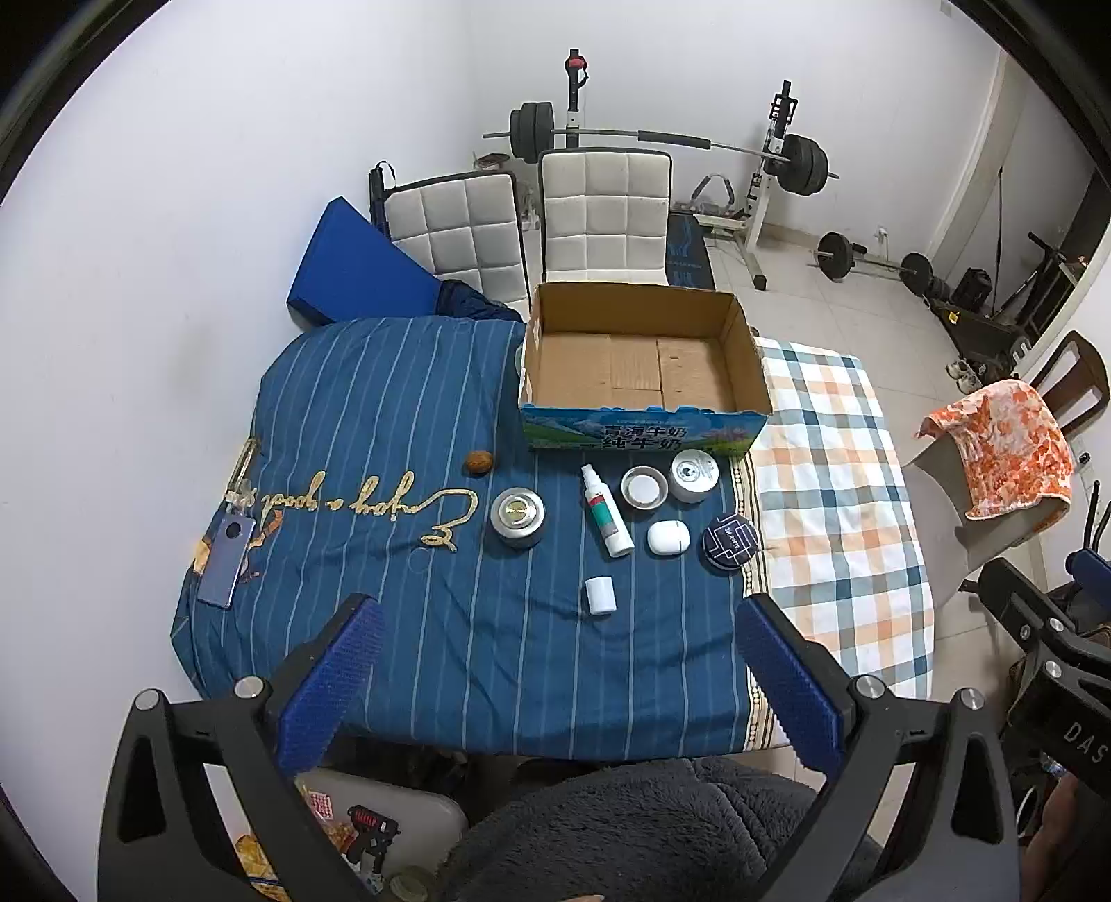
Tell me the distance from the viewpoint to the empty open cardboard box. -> about 22.2 in
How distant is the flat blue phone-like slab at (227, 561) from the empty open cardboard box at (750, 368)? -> about 32.8 in
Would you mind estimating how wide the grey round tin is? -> about 2.6 in
